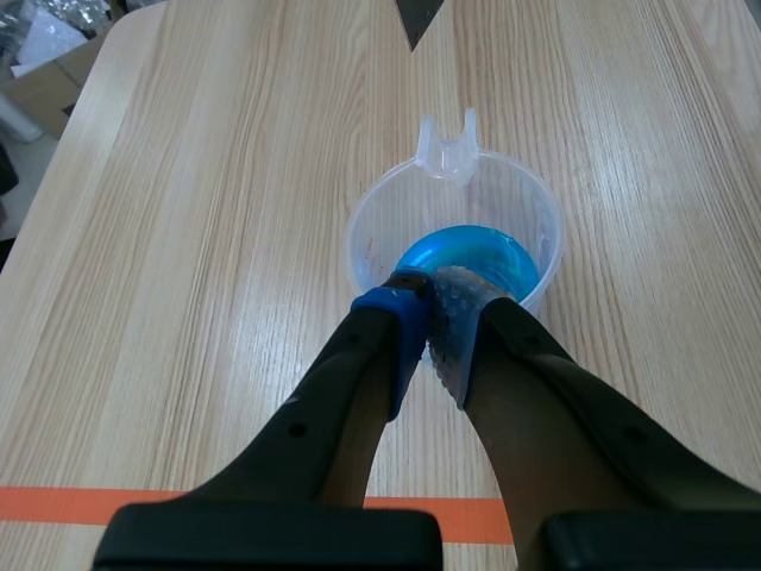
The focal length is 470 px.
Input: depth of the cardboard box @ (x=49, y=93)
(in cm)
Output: 146.4 cm
